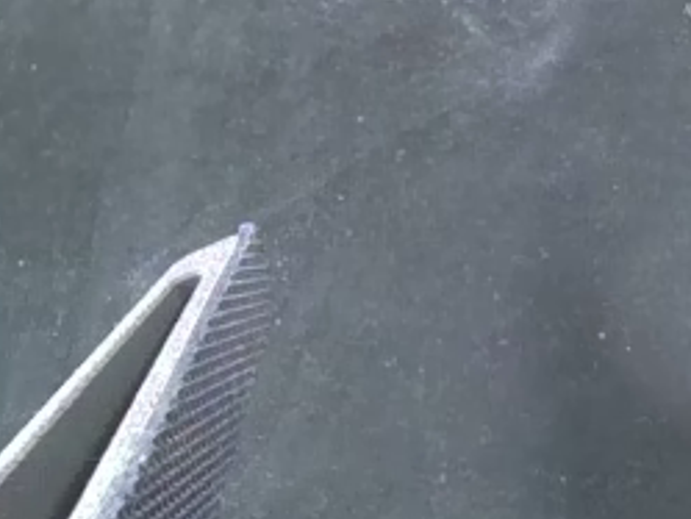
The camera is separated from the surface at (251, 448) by 20.2cm.
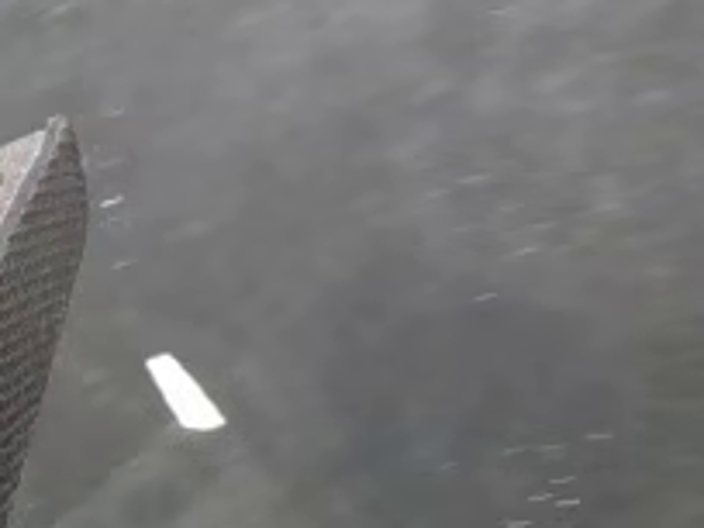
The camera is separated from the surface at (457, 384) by 22.8cm.
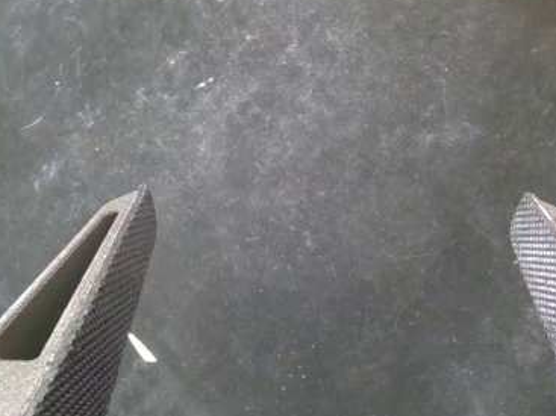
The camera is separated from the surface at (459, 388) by 18.8cm.
